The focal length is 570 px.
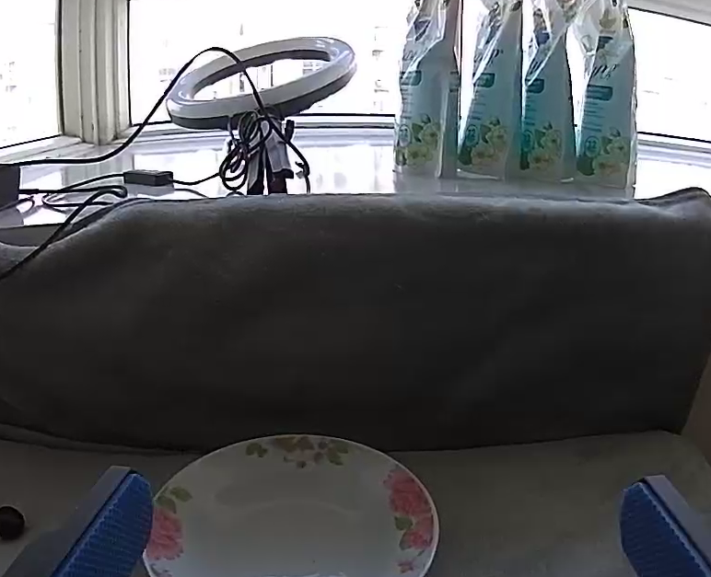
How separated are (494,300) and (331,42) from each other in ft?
1.658

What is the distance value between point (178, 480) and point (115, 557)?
283mm

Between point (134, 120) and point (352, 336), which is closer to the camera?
point (352, 336)

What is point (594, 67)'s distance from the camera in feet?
1.672

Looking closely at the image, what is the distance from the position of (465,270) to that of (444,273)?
0.015 metres

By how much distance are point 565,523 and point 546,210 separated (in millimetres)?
216

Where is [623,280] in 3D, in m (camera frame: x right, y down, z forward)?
(0.193, -0.008, 0.380)

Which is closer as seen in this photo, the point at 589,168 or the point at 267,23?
the point at 589,168

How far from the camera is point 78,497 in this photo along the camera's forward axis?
36.9 cm

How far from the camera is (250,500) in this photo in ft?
1.193

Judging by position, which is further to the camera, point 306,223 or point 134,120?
point 134,120

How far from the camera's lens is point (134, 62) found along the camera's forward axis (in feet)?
3.579

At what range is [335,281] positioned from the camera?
0.380 m

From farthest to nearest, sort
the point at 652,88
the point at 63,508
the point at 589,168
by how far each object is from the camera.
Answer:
the point at 652,88 → the point at 589,168 → the point at 63,508

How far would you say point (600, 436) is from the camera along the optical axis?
1.413 ft

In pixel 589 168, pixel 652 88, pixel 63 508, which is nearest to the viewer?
pixel 63 508

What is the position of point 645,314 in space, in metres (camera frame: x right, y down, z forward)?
(0.217, 0.018, 0.387)

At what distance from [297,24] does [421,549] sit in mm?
1055

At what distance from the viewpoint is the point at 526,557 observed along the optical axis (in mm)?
316

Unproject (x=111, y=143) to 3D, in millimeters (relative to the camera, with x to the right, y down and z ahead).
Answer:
(-512, -308, 1091)

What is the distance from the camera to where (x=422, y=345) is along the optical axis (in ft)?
1.309

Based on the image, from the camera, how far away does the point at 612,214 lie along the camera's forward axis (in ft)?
1.228

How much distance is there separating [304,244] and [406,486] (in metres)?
0.172
